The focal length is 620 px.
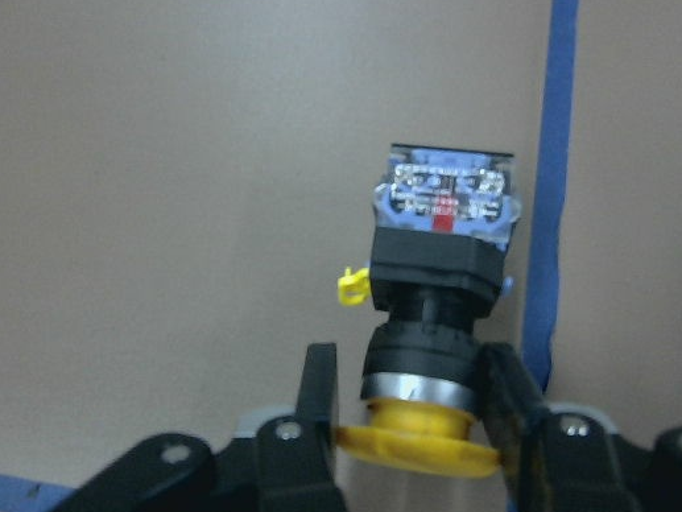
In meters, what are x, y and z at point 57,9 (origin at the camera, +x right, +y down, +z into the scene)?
(-0.113, -0.099, 0.248)

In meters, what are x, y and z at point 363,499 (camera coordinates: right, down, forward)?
(0.006, 0.066, 0.169)

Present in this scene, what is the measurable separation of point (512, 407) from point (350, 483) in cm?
6.3

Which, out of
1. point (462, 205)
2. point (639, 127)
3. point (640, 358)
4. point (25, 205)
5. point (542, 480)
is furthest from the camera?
point (25, 205)

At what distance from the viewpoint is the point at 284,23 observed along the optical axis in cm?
23.1

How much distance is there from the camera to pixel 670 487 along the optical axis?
0.10 meters

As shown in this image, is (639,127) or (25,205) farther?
(25,205)

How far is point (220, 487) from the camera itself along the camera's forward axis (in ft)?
0.35

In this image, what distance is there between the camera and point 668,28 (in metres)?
0.21

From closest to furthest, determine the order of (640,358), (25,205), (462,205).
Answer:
(462,205), (640,358), (25,205)

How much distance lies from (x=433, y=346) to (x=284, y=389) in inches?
2.49

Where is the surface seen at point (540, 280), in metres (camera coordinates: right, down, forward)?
(0.060, 0.007, 0.183)

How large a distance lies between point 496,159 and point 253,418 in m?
0.10

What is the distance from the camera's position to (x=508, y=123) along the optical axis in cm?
20.3

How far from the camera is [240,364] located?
0.613ft

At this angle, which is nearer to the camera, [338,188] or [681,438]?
[681,438]

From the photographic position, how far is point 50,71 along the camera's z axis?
238 mm

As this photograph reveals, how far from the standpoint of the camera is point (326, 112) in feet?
0.70

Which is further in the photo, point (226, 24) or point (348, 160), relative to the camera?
point (226, 24)

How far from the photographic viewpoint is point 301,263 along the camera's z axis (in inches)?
7.69

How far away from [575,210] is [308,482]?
129 millimetres

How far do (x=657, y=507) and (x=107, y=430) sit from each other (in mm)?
148

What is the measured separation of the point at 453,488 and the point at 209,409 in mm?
72
